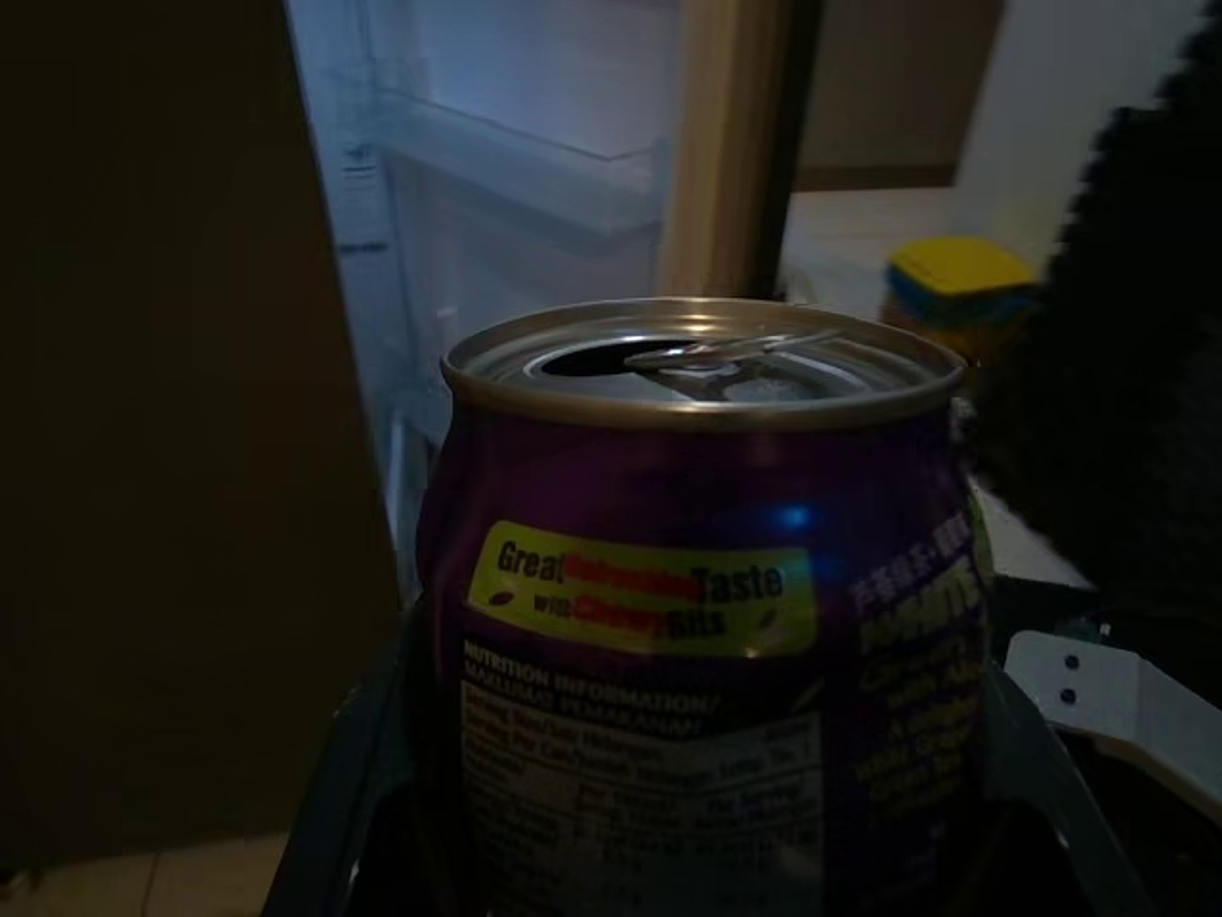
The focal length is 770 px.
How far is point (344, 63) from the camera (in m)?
0.80
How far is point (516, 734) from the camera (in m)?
0.06
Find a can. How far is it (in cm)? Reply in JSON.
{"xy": [701, 562], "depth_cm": 5.7}
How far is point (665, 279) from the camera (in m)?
0.63
